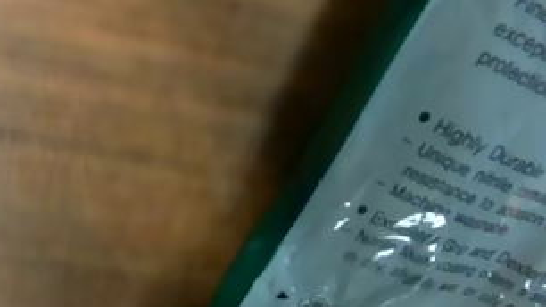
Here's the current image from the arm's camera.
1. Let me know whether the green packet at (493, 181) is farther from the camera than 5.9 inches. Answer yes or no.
No
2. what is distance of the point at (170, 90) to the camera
3.1 inches
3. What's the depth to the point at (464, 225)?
3.7 inches
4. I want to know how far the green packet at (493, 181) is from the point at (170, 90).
2.0 inches
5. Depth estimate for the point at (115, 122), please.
3.1 inches
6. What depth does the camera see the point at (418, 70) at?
3.2 inches
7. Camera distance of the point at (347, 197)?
3.5 inches
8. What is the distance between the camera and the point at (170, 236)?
3.5 inches
